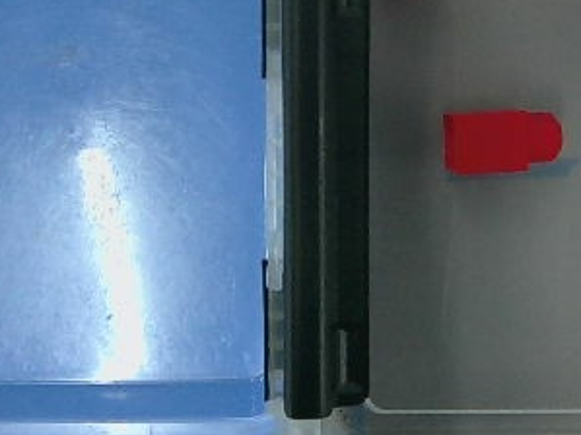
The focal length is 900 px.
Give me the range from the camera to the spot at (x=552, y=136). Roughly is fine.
The spot at (x=552, y=136) sits about 46 cm away.
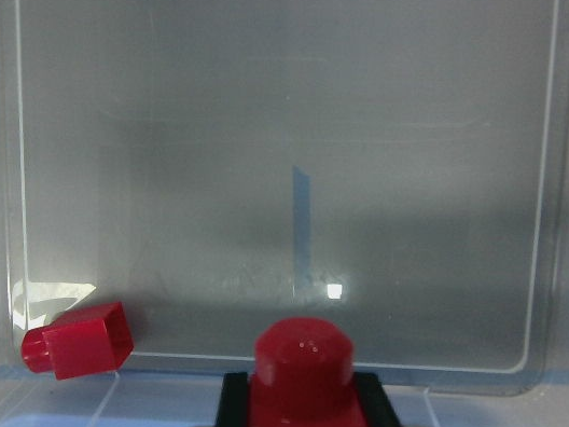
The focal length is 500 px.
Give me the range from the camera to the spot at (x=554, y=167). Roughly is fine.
The spot at (x=554, y=167) sits about 29 cm away.
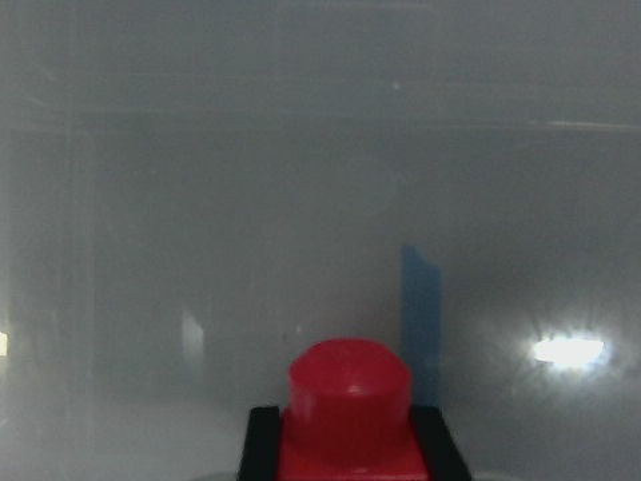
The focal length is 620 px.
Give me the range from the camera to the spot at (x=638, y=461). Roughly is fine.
The spot at (x=638, y=461) sits about 16 cm away.
